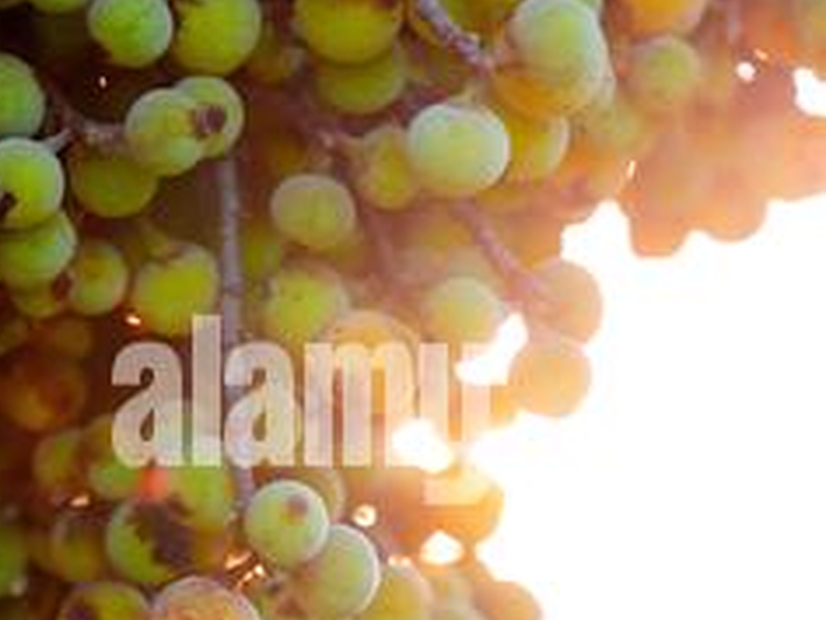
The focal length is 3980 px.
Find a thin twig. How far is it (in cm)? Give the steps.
Location: (232, 288)
Edge pixels: (225, 155), (239, 502)
Size in the image = √((239 − 225)² + (502 − 155)²) = 347 px
Actual size ≈ 7.2 cm
Distance = focal length × actual size / size in the image = 3980 × 7.2 / 347 = 82.6 cm
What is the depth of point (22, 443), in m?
0.893
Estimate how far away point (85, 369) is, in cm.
87.1
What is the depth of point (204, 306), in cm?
82.8
